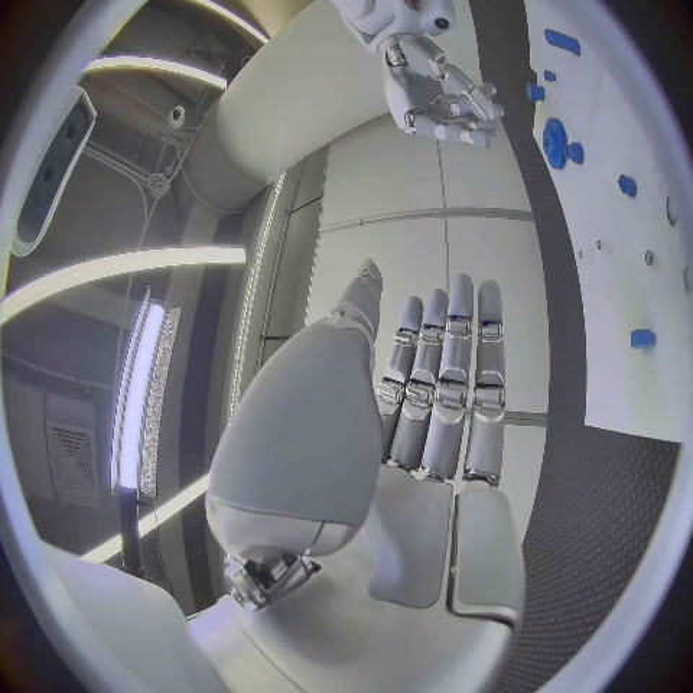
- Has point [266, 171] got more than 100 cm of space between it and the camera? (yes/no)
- yes
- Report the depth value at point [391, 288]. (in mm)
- Its depth is about 969 mm.
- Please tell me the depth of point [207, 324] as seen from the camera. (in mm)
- It's 1602 mm away.
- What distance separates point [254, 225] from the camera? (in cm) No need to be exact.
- That's 173 cm.
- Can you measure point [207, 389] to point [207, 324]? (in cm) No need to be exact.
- Estimated: 51 cm.
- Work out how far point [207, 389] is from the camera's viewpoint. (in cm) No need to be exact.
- The depth is 159 cm.
